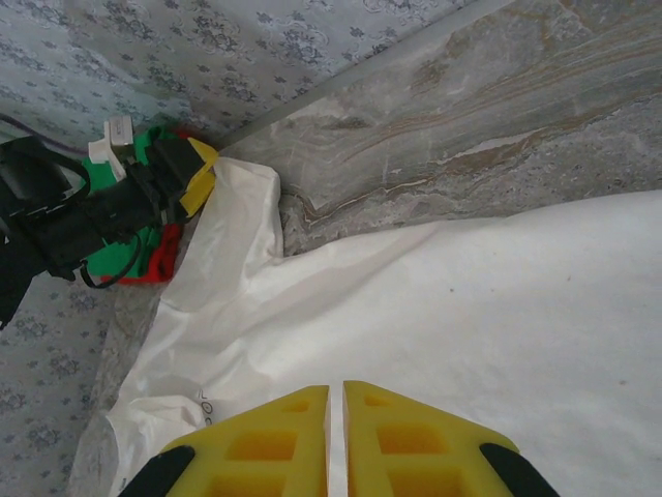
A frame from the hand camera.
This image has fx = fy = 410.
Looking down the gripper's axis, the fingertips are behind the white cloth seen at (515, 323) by 11.0 cm.
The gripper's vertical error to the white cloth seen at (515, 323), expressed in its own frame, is 5.8 cm down.
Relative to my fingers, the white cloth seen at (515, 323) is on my right.
